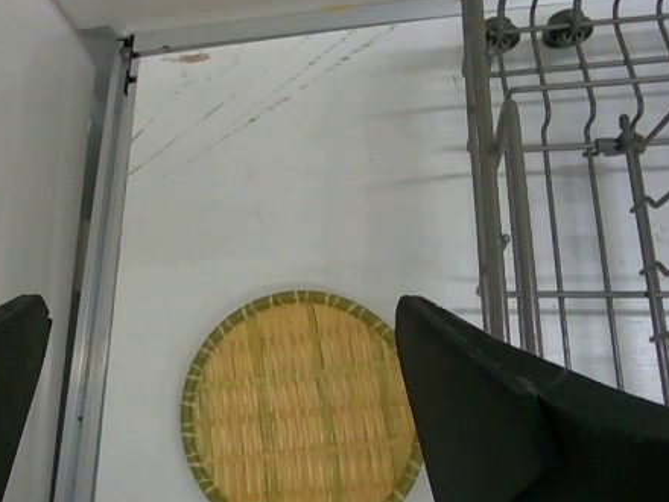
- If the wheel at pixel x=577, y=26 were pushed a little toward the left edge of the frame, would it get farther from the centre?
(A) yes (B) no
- (B)
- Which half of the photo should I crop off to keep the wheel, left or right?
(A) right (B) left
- (B)
